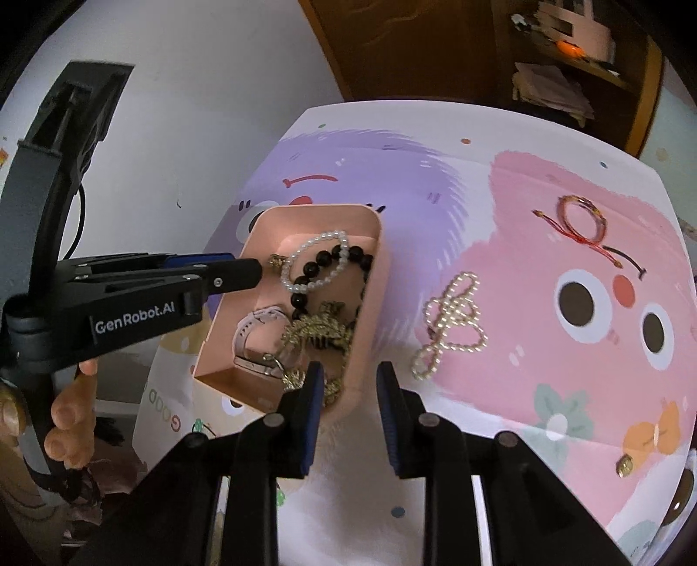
what is the distance from camera to point (x=370, y=93) minus the distance to point (x=180, y=167)
A) 92 cm
B) 158 cm
C) 270 cm
D) 54 cm

D)

What's the depth to point (x=465, y=422)?
A) 75 cm
B) 35 cm
C) 16 cm
D) 8 cm

C)

Give me the depth of point (x=296, y=410).
A) 13 cm
B) 8 cm

B)

Which is closer: point (x=158, y=174), point (x=248, y=197)?
A) point (x=248, y=197)
B) point (x=158, y=174)

A)

